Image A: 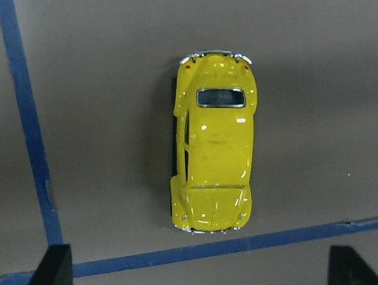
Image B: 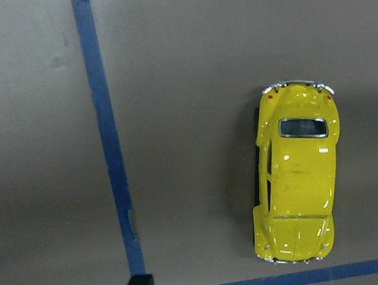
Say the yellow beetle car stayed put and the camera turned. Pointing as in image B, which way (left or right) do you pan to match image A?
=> Right.
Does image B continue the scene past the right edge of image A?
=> No.
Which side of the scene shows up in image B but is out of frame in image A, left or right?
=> Left.
